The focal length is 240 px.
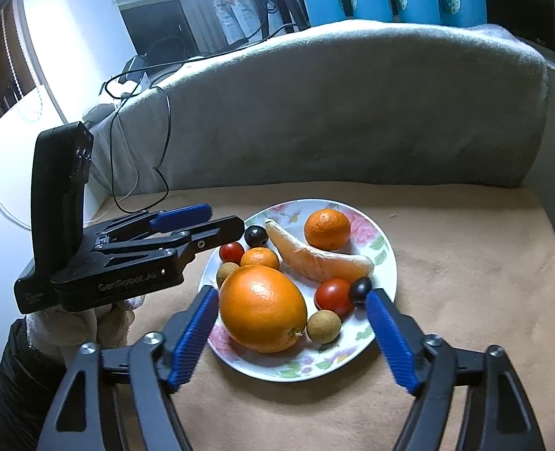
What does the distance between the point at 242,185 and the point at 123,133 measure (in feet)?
0.808

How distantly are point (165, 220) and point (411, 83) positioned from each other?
26.1 centimetres

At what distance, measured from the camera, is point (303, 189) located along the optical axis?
31.8 cm

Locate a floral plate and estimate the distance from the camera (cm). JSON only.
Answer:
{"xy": [383, 270], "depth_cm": 17.7}

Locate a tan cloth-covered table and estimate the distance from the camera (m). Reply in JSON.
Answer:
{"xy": [465, 274], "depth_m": 0.168}

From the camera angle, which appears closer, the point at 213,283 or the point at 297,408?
the point at 297,408

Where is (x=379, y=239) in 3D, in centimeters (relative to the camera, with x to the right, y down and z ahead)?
(8.8, 1.2, 19.6)

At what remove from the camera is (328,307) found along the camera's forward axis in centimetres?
17.4

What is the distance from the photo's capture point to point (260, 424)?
0.469ft

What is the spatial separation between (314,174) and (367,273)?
0.576ft

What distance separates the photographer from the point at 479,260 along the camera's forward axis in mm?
169

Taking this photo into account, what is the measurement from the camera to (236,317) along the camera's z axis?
0.156 m

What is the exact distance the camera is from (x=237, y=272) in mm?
183

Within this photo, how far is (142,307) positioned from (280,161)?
26.5cm

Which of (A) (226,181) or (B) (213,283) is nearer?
(B) (213,283)

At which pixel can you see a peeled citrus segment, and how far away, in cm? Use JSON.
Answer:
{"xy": [321, 262], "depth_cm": 19.5}

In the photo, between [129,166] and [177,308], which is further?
[129,166]

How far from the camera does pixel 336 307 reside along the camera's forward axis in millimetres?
172

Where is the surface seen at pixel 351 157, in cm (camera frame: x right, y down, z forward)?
(8.8, -8.1, 27.2)

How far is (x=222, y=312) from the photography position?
17.0cm
